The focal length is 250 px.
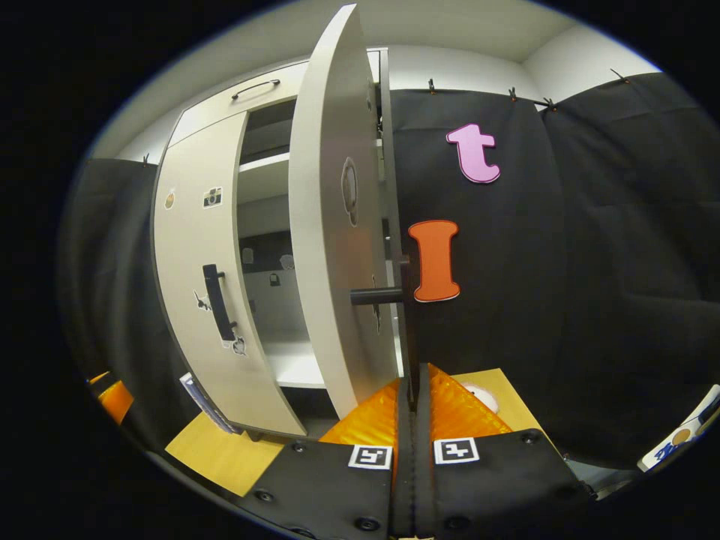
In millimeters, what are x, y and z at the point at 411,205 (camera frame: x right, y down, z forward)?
(65, -97, 302)

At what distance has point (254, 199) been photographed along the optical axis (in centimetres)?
25.0

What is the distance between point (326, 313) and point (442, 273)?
248 millimetres

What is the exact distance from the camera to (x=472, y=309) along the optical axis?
31.0cm

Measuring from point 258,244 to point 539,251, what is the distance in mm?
378

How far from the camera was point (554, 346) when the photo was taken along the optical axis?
290 mm

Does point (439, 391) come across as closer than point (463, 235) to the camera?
Yes

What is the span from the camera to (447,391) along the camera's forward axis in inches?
3.76

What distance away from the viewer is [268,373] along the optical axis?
0.188 m

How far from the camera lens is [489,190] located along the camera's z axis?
0.280 m

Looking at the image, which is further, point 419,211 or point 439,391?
point 419,211

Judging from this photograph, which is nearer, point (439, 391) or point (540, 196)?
point (439, 391)

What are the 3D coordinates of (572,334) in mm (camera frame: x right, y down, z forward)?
(331, 119, 257)

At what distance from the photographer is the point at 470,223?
292 millimetres

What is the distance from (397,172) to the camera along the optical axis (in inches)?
11.72

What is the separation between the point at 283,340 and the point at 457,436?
9.45 inches

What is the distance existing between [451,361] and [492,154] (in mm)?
363

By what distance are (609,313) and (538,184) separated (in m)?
0.245

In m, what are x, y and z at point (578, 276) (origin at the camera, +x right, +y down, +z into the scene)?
(0.319, 0.009, 0.245)

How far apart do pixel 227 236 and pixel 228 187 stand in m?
0.045

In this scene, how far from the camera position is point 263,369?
0.188 meters
